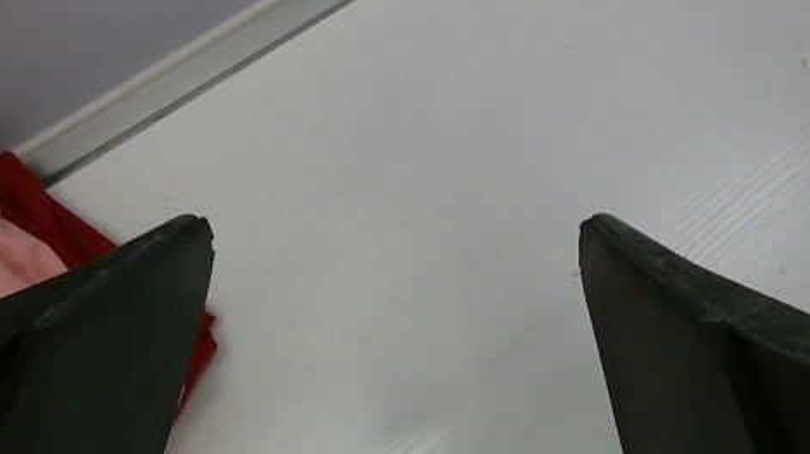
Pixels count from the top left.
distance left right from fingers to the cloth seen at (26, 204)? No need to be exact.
It's 212 millimetres to the left.
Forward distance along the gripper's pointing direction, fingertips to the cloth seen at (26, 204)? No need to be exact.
Still 130 millimetres.
